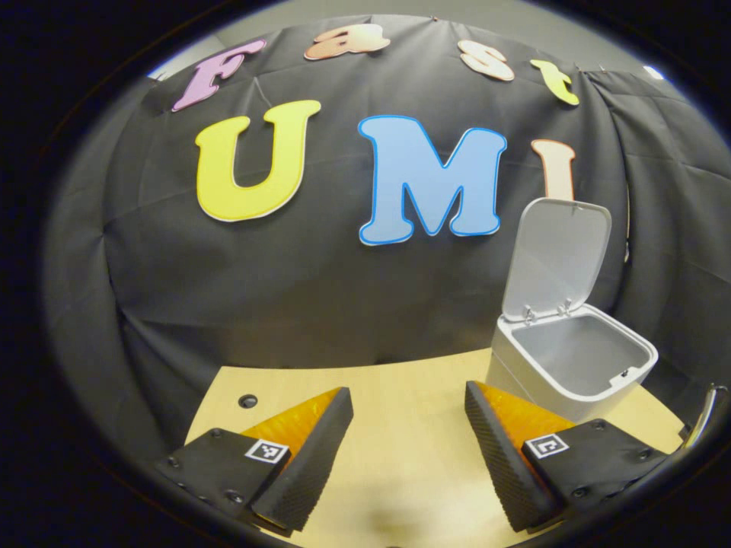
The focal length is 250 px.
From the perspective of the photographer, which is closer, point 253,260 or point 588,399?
point 588,399

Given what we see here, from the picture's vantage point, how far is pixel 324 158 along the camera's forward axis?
466 millimetres

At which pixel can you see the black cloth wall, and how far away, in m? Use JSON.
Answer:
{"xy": [260, 304], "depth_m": 0.579}

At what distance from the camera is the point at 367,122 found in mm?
438

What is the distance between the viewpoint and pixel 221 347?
24.89 inches

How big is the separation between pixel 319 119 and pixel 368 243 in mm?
345

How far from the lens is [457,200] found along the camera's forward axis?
50.4 centimetres

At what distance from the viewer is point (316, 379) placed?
641 mm

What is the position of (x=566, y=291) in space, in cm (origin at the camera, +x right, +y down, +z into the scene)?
(30.9, 3.0, 28.6)

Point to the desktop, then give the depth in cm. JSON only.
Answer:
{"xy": [404, 449], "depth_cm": 37.8}

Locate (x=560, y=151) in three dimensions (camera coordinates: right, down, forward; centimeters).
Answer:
(53.4, -41.2, 44.6)

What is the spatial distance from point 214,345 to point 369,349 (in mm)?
489

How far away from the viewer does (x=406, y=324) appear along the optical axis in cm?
60.9

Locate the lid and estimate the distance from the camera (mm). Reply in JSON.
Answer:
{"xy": [557, 255], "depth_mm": 261}

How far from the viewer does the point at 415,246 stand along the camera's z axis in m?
0.538

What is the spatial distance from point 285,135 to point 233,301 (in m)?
0.468

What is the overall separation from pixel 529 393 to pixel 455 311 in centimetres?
39.1

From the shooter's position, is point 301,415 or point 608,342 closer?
point 301,415

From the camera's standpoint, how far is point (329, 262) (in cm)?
54.6

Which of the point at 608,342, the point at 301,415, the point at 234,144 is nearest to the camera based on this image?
the point at 301,415

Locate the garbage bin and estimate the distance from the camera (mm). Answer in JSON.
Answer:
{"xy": [572, 365], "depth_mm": 292}
